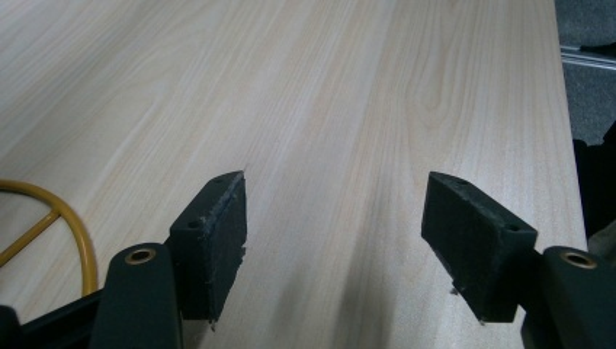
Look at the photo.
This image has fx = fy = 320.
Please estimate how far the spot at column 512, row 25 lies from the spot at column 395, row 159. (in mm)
140 millimetres

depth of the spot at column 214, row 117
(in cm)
18.0 centimetres

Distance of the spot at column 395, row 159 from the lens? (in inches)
6.3 inches

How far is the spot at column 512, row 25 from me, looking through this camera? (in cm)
21.0 centimetres

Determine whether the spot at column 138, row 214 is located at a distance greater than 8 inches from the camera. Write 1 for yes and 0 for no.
0

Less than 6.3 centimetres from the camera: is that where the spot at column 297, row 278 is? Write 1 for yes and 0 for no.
0

